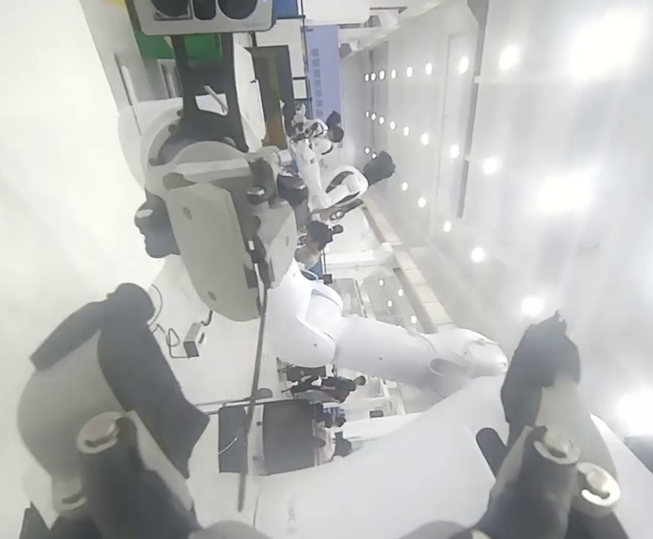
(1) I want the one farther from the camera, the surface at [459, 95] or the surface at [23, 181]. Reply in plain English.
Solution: As for the surface at [459, 95] and the surface at [23, 181], the farther away is the surface at [459, 95].
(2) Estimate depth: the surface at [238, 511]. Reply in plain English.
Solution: From where the picture was taken, the surface at [238, 511] is about 1.0 feet away.
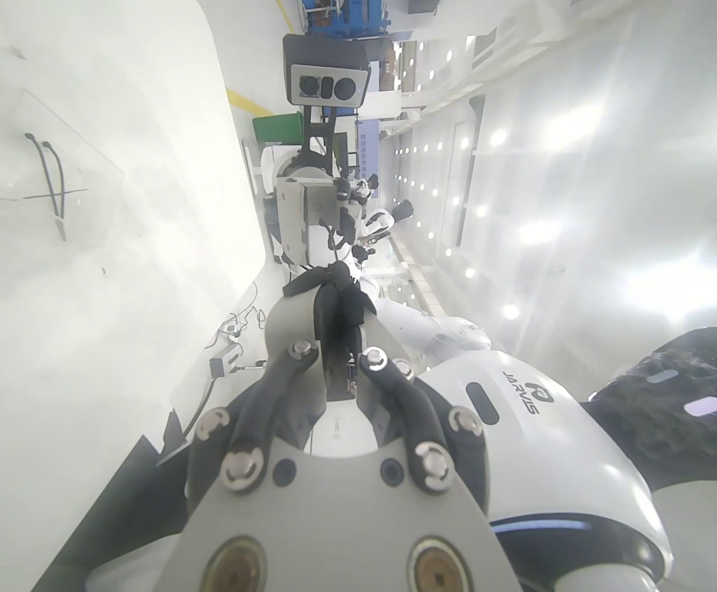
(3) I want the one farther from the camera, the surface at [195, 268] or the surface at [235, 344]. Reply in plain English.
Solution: As for the surface at [195, 268] and the surface at [235, 344], the farther away is the surface at [235, 344].
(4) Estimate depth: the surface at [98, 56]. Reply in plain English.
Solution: From where the picture was taken, the surface at [98, 56] is about 1.0 feet away.
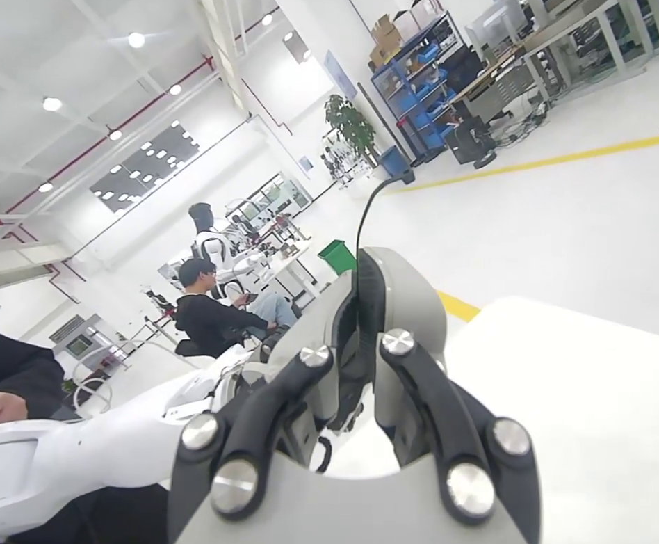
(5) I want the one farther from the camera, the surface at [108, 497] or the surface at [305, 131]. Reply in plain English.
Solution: As for the surface at [108, 497] and the surface at [305, 131], the farther away is the surface at [305, 131].
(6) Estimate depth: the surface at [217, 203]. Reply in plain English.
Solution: From where the picture was taken, the surface at [217, 203] is about 20.7 feet away.
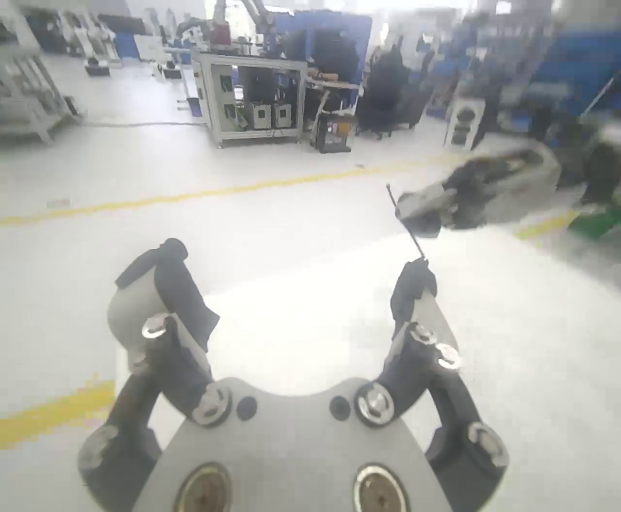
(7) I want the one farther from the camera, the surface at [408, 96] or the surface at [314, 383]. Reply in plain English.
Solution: As for the surface at [408, 96] and the surface at [314, 383], the farther away is the surface at [408, 96].
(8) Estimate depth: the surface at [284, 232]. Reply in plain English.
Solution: From where the picture was taken, the surface at [284, 232] is about 5.5 feet away.
